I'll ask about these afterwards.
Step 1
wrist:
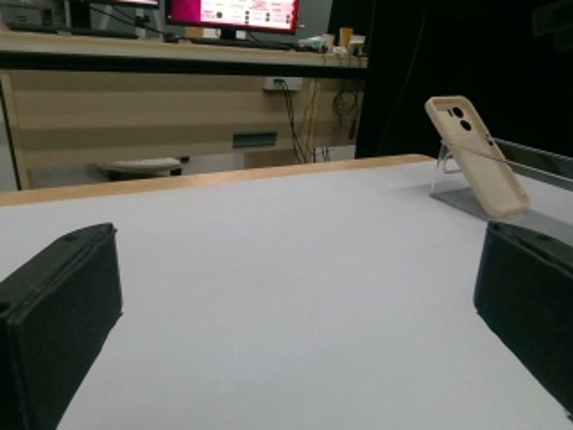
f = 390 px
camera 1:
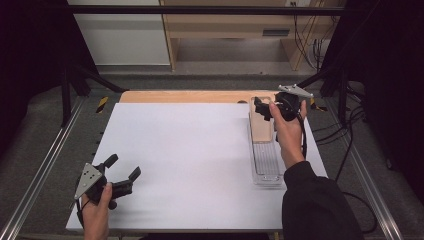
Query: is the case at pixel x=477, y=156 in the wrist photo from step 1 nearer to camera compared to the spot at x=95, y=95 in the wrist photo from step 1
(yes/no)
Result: Yes
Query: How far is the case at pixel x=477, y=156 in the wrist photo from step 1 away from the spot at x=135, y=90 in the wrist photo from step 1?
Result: Approx. 121.0 centimeters
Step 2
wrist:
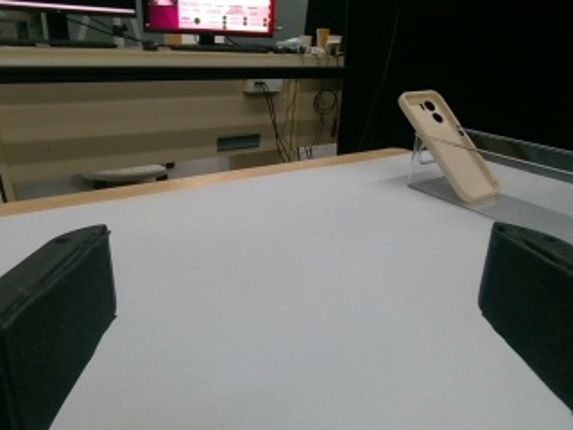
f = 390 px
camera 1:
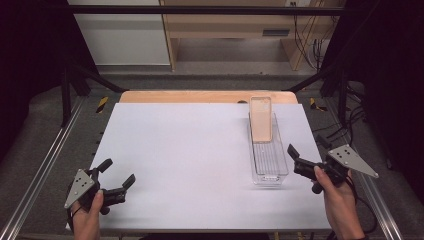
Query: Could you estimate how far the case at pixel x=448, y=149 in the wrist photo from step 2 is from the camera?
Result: Approx. 51.6 centimeters
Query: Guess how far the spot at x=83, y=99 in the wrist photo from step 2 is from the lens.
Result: Approx. 128.3 centimeters
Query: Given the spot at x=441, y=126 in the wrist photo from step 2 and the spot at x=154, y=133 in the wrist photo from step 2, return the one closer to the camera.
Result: The spot at x=441, y=126 in the wrist photo from step 2
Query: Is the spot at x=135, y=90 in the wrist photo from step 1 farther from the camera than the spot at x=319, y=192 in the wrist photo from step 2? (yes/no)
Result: Yes
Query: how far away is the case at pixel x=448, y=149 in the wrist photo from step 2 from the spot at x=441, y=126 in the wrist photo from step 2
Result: Approx. 4.6 centimeters
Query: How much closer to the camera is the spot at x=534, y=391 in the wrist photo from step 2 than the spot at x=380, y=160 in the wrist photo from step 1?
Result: 47.7 centimeters
